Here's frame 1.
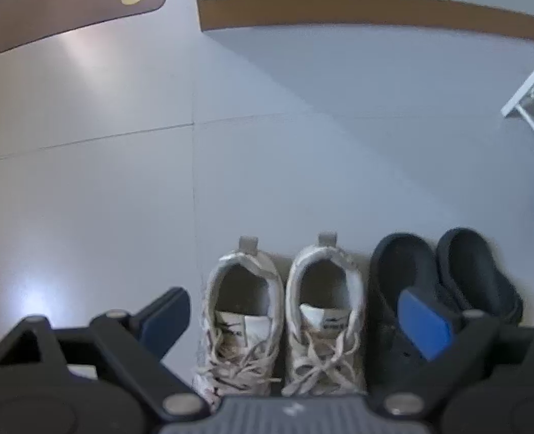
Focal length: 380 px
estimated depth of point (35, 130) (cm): 59.4
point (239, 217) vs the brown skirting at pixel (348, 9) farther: brown skirting at pixel (348, 9)
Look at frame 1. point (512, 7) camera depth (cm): 60.1
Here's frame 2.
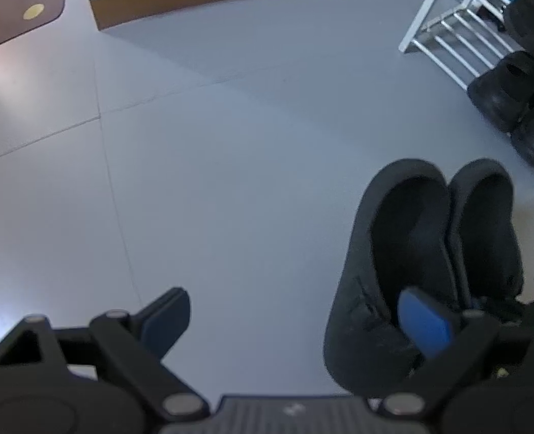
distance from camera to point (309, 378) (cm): 47.6
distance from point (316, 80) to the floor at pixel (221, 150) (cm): 22.1
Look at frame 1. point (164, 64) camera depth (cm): 63.9
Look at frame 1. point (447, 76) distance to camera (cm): 63.9
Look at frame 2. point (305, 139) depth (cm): 59.4
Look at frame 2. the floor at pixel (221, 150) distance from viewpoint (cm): 57.5
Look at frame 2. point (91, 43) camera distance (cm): 63.2
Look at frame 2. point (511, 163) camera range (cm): 62.0
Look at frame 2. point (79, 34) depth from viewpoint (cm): 63.9
